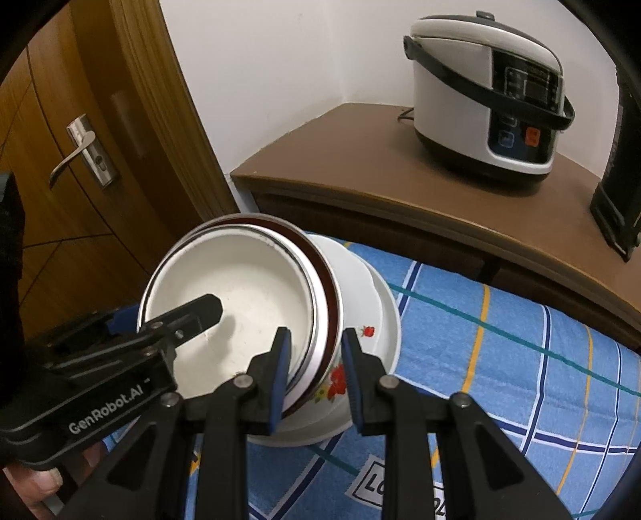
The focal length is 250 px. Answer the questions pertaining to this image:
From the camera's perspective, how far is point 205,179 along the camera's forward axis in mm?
304

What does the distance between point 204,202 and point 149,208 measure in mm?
216

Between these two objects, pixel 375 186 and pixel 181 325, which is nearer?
pixel 181 325

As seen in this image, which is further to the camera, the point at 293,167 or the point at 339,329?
the point at 293,167

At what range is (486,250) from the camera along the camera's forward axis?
0.203m

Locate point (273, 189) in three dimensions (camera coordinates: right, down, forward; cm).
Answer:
(-5.4, -11.7, 32.1)

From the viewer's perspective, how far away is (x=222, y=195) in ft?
1.111

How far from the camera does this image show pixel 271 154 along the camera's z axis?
35.9cm

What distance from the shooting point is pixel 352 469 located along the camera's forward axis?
5.32 inches

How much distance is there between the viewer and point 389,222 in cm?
26.3

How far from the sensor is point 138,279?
1.465ft

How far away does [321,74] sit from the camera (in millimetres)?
407

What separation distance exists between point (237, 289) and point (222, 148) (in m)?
0.257

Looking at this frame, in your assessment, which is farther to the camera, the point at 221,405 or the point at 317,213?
the point at 317,213

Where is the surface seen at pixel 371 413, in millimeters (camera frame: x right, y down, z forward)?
(18, 44, 66)

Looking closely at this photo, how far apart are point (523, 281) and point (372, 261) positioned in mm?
180

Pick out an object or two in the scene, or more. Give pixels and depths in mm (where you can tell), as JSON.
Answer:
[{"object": "plate", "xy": [385, 320]}, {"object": "blue cloth", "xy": [500, 361], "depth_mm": 156}, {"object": "bowls", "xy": [240, 305], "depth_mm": 164}, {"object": "metal handle", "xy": [82, 147]}]

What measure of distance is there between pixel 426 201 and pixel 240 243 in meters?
0.188
